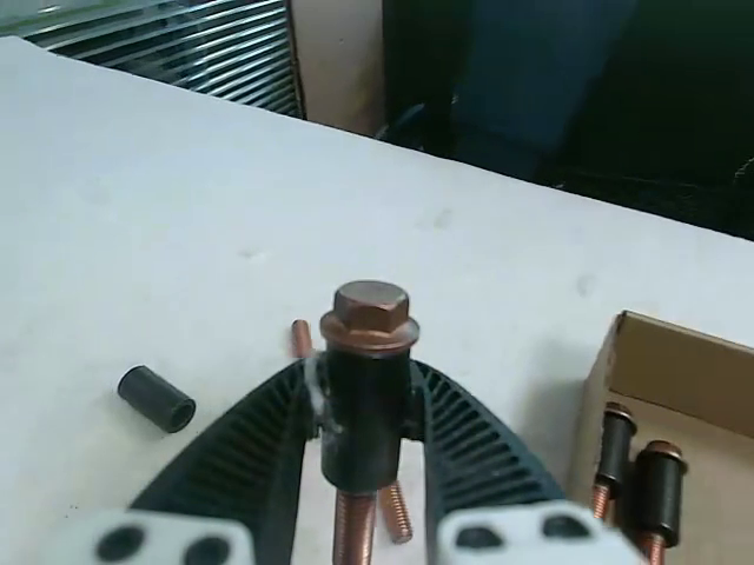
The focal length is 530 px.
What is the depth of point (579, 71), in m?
0.436
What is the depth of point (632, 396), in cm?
26.7
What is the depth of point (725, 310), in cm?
34.0
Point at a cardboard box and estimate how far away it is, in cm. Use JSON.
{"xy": [678, 354], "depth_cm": 24.6}
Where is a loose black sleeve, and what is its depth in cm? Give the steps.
Pixel: (157, 399)
Edges: (123, 374), (188, 423)
Apparent size = √((188 - 123)² + (423 - 374)²) = 81 px
True size ≈ 3.8 cm
Depth = focal length × true size / apparent size = 530 × 3.8 / 81 = 24.9 cm
